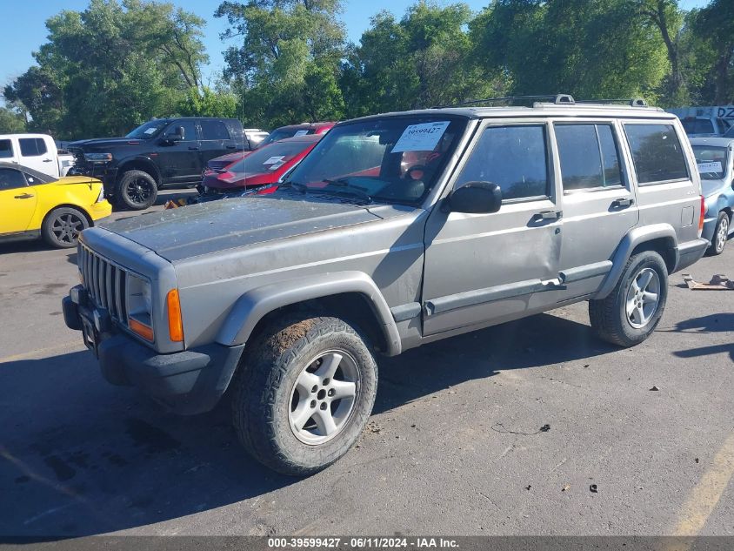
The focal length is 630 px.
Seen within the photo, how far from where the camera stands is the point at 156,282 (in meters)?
2.94

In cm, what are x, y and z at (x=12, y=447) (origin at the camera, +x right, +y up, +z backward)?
(-212, -103, -376)

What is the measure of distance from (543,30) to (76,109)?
103 feet

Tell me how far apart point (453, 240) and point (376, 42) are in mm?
33638

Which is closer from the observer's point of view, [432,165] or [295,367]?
[295,367]

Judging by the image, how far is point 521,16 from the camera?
26698 millimetres

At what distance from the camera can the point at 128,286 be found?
319cm

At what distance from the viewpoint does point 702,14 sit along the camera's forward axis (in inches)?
919

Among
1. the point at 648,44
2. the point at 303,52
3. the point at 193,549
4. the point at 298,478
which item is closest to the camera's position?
the point at 193,549

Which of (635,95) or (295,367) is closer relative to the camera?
(295,367)

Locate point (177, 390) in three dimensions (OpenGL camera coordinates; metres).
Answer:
(-0.90, -0.54, -2.98)

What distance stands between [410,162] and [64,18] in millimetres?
49825

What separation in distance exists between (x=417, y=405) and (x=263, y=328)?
4.72ft

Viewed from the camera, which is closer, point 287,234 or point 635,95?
point 287,234

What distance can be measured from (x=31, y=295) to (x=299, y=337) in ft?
17.5

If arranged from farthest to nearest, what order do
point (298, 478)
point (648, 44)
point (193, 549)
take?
point (648, 44) > point (298, 478) > point (193, 549)

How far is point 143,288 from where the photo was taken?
3.13 meters

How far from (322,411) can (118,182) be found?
1163 centimetres

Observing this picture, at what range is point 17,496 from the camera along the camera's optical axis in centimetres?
328

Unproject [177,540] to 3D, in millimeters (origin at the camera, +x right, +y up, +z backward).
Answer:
(-884, -1236, -2936)

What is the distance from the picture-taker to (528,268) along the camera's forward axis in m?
4.28

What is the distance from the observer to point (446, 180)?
12.7 ft

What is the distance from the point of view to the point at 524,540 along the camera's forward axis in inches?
115
